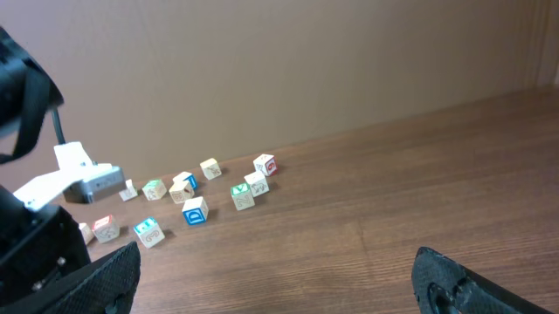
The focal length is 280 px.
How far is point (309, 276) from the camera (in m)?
0.309
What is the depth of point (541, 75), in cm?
57.1
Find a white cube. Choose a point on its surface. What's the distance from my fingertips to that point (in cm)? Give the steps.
Where the fingertips would meet: at (276, 260), depth: about 9.5 cm
White cube: at (148, 230), depth: about 42.2 cm
Ahead = object depth - fingertip depth = 42.2 - 9.5 = 32.7 cm
Right of the fingertips: about -19.1 cm
Down from the fingertips: about 7.7 cm
Total distance = sqrt(ahead^2 + right^2 + down^2) = sqrt(32.7^2 + (-19.1)^2 + 7.7^2) = 38.6 cm
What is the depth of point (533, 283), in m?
0.243
